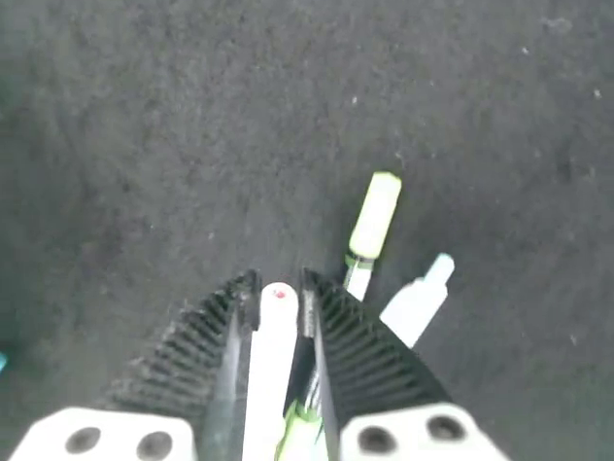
* **larger camera distance pixel x=366, y=27 or pixel x=604, y=302:** pixel x=604, y=302
* **pixel x=314, y=205 camera distance:** 14.6cm
* **which farther pixel x=17, y=392 vs pixel x=38, y=87:** pixel x=17, y=392
* **straight-line distance pixel x=17, y=392 to pixel x=314, y=205:** 14.6cm
* **depth at pixel x=197, y=250:** 15.4cm
* **pixel x=490, y=386 depth value:** 17.5cm
